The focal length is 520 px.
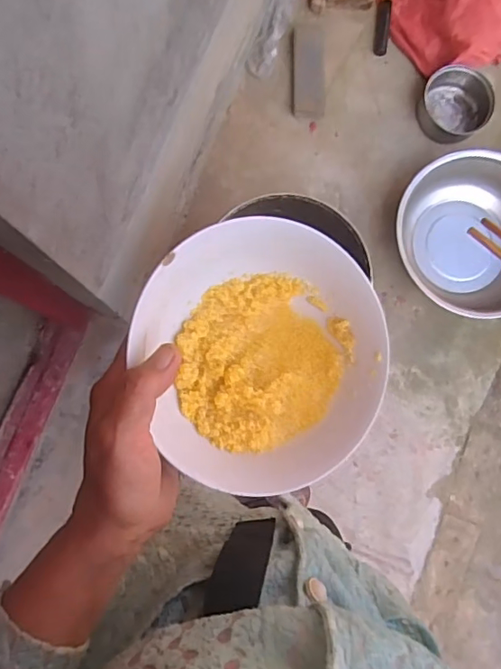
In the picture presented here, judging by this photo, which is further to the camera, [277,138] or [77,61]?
[277,138]

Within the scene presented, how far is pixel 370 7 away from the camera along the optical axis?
126.4cm

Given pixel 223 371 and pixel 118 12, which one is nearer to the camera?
pixel 223 371

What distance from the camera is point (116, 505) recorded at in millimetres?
259

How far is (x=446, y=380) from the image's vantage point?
1.216 meters

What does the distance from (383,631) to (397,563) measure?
1030 millimetres

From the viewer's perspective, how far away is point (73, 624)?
0.889 feet

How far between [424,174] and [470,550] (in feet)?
2.933

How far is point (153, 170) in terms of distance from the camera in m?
0.828

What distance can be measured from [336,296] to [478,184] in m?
1.032

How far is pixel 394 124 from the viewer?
48.82 inches

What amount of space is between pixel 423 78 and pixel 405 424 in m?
0.818

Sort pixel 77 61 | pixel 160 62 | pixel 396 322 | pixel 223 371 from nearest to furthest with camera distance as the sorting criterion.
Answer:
pixel 223 371 < pixel 77 61 < pixel 160 62 < pixel 396 322

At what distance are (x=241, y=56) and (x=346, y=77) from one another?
28.9cm

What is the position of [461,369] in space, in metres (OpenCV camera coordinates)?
(0.492, 0.081, 1.216)

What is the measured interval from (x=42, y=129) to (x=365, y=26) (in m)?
1.090

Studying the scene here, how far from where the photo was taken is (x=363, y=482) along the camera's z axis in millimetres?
1175

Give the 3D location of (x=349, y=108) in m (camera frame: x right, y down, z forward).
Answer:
(0.233, -0.533, 1.233)

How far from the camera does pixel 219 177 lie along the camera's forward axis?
3.941ft

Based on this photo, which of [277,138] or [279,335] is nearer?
[279,335]

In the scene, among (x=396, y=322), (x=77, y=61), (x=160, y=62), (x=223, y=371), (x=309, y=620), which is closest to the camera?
(x=309, y=620)

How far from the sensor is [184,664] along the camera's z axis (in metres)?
0.238

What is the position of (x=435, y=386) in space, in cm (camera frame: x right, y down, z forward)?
(43.1, 12.1, 121.5)
